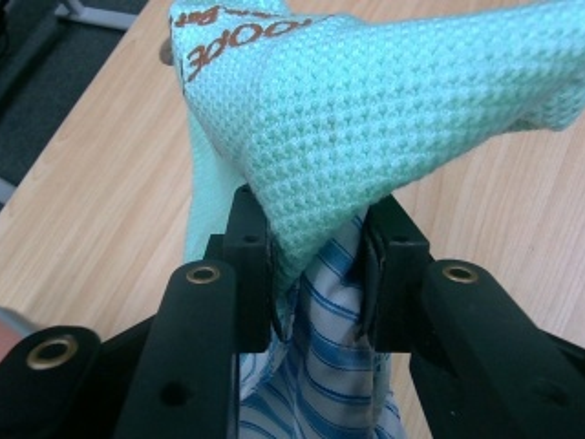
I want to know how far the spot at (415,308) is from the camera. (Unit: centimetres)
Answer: 8.0 cm
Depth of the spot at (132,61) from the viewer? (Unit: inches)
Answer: 16.7 in
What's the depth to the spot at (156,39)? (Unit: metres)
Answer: 0.428 m
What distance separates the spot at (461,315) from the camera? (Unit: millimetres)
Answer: 65 mm
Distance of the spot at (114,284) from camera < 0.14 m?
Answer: No
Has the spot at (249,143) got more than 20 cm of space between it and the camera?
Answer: No
